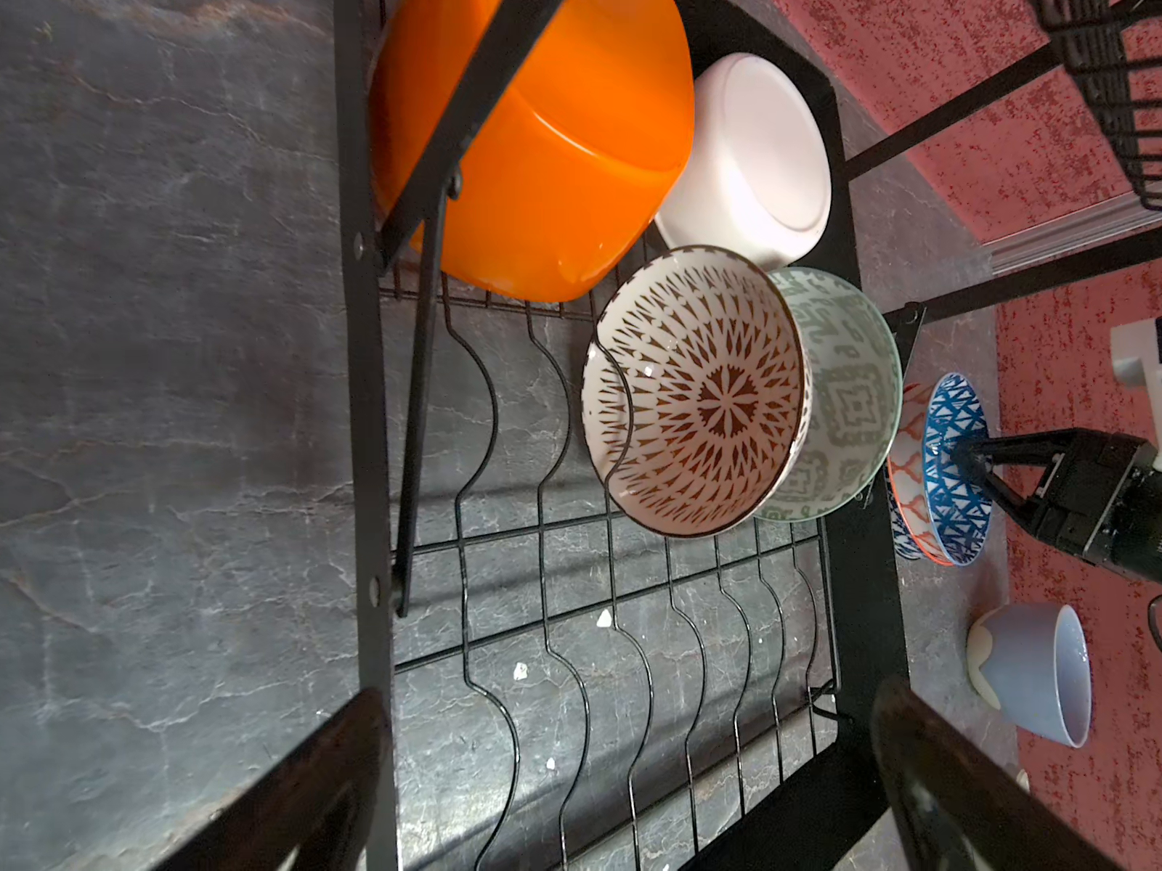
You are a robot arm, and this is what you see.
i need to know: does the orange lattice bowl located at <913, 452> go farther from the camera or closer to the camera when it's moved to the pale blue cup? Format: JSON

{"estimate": "farther"}

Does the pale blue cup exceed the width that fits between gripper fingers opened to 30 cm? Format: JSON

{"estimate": false}

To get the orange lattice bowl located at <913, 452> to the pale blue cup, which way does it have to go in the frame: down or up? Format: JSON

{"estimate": "down"}

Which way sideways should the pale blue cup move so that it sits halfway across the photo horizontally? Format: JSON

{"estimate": "left"}

